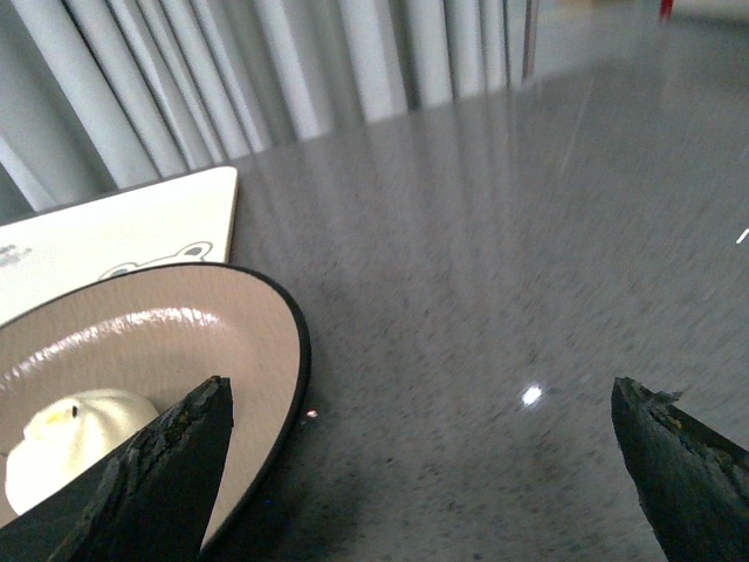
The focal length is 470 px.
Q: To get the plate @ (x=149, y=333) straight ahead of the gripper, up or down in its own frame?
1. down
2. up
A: 1
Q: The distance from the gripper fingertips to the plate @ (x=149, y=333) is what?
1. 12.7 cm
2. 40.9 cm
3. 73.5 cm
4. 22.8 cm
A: 4
